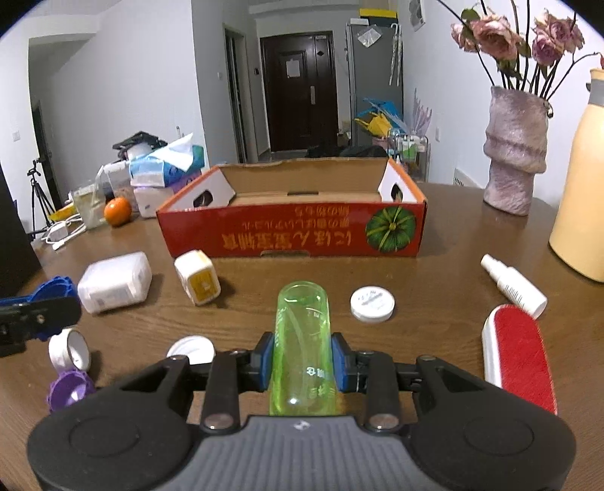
Grasp planning: width of the white cap seen at (372, 304)? Answer: 4.0 cm.
Looking at this photo, what's the depth of the red brush? Answer: 14.9 cm.
How far away does the red cardboard box sit from the point where this was shot? Answer: 29.2 cm.
Judging from the image, how far is the red brush seen at (516, 365) from the white cap seen at (372, 304)? Answer: 13.8 cm.
The vase seen at (516, 132) or the white cap seen at (372, 304): which one is nearer the camera? Answer: The white cap.
